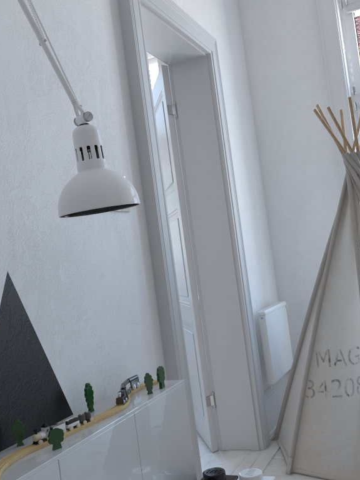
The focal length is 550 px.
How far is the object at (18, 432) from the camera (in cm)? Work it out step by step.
Opposite edges: (18, 419), (18, 446)
Real span ≈ 6.5 cm
Span in pixels = 446 - 419 = 27 px
Distance = focal length · real span / span in pixels = 550 · 6.5 / 27 = 132.4 cm
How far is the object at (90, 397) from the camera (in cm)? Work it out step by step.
Opposite edges: (88, 383), (90, 411)
Real span ≈ 8.0 cm
Span in pixels = √((90 - 88)² + (411 - 383)²) = 28 px
Distance = focal length · real span / span in pixels = 550 · 8.0 / 28 = 157.1 cm
